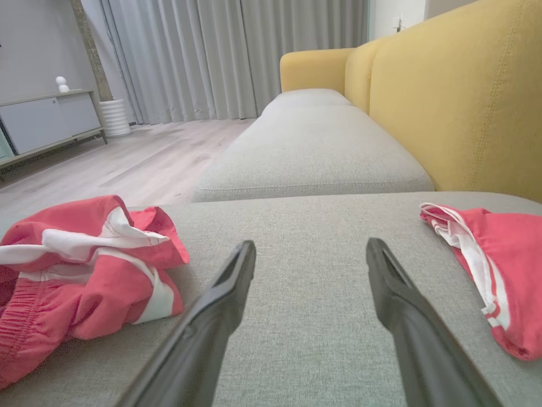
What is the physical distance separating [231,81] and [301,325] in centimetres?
382.0

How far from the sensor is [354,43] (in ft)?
10.78

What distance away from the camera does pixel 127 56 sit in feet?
12.04

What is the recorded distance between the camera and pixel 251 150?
768 millimetres

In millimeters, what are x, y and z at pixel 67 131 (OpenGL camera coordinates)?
(-1679, 587, -2533)

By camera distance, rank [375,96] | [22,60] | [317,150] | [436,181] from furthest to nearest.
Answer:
[22,60] → [375,96] → [317,150] → [436,181]

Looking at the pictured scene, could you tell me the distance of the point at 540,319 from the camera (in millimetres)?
154

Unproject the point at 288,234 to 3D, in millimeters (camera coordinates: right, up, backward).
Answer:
(20, -36, -316)

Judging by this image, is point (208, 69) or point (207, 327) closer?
point (207, 327)

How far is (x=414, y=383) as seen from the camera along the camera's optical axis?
57 mm

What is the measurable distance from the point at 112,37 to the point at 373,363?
4.37 m

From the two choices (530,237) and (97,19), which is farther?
(97,19)

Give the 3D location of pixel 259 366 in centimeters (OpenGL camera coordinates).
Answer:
(-0.8, -10.8, -17.9)

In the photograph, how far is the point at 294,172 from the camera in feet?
2.03

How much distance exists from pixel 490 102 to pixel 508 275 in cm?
40.5

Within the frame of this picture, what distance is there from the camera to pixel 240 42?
343.8cm

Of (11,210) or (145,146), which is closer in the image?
(11,210)

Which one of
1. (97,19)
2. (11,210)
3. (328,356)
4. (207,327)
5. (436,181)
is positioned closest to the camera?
(207,327)

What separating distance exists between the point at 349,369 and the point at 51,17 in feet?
12.27

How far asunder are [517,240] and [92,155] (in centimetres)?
296.5

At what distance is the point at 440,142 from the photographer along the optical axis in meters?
0.59

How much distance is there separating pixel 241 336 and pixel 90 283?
0.10 m

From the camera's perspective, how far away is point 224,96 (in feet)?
12.21
